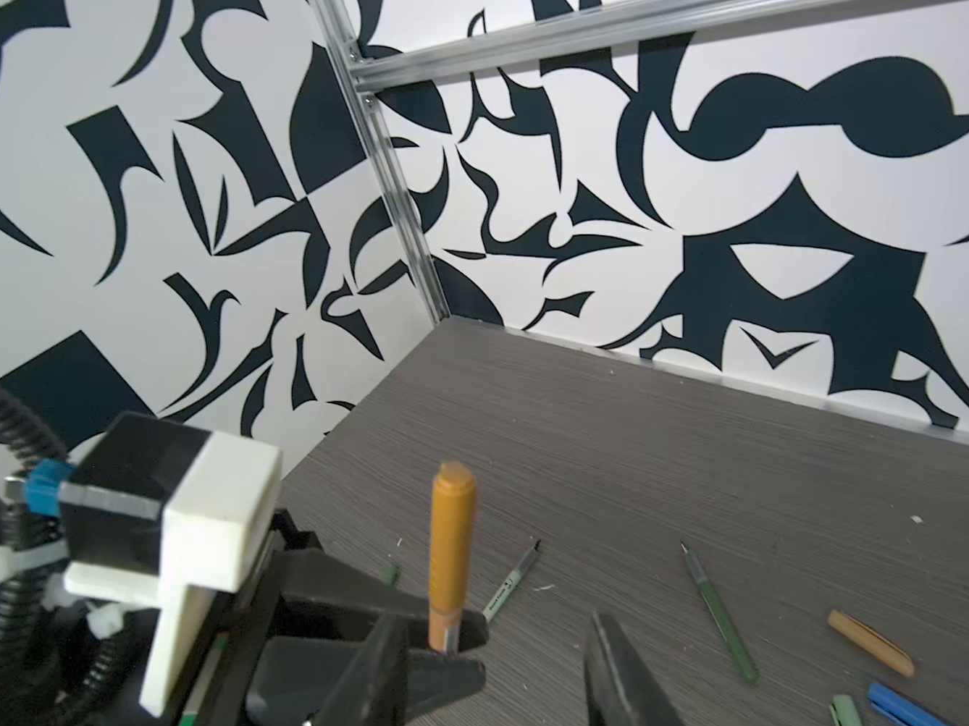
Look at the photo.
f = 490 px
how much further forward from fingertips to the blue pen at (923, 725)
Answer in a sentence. Ignoring sideways offset, the blue pen at (923, 725) is ahead of the fingertips along the gripper's axis by 5.3 in.
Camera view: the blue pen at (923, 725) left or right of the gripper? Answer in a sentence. Compared with the jaws, the blue pen at (923, 725) is off to the right.
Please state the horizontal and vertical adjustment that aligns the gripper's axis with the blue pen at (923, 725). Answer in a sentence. The sideways and vertical offset from the gripper's axis to the blue pen at (923, 725) is 12.0 in to the right and 11.3 in down.
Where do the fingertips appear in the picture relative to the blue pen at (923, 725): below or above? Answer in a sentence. In the picture, the fingertips are above the blue pen at (923, 725).
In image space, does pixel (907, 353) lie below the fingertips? No.
